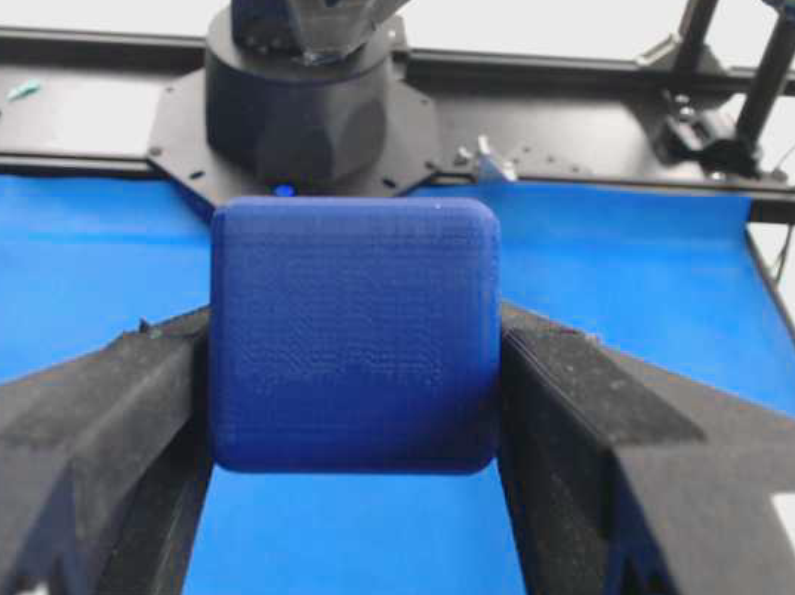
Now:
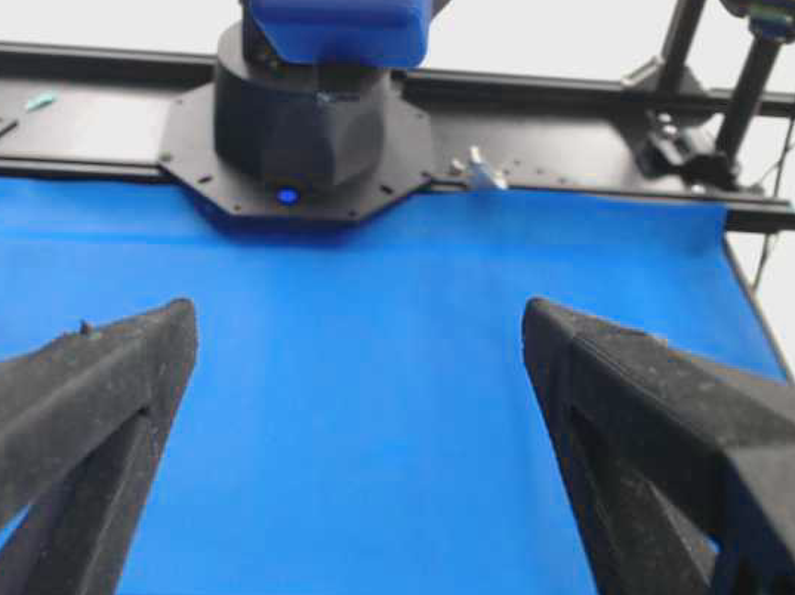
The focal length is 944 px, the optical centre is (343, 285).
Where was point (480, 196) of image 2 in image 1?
[488, 188]
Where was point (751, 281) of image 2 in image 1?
[773, 276]
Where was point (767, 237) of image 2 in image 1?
[791, 228]
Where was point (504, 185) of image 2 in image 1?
[513, 176]
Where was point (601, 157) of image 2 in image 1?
[615, 143]
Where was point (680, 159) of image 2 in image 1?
[699, 144]
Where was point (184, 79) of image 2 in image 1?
[174, 64]
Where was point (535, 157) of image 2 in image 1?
[545, 144]
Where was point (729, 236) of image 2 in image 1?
[751, 227]
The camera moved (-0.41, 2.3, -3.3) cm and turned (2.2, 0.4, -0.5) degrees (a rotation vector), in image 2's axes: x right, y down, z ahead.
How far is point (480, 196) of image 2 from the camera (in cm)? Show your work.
Match in image 1: (488, 188)
Lens distortion: small
Without the rotation = (488, 188) rotated by (-2.2, -0.4, 0.5) degrees = (481, 226)
Disparity in y = 226 - 196 = 30 px
Pixels from centre = 226 - 285 = -59 px
Depth = (focal length * move down - pixels from centre * move ahead) / disparity = (944 * 2.3 - (-59) * (-3.3)) / 30 = (2171.2 - 194.7) / 30 = 1976.5 / 30 = 65.9 cm
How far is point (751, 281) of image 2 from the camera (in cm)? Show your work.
Match in image 1: (773, 276)
Lens distortion: small
Without the rotation = (773, 276) rotated by (-2.2, -0.4, 0.5) degrees = (765, 316)
Disparity in y = 316 - 281 = 35 px
Pixels from centre = 316 - 285 = 31 px
Depth = (focal length * move down - pixels from centre * move ahead) / disparity = (944 * 2.3 - 31 * (-3.3)) / 35 = (2171.2 - (-102.3)) / 35 = 2273.5 / 35 = 65.0 cm
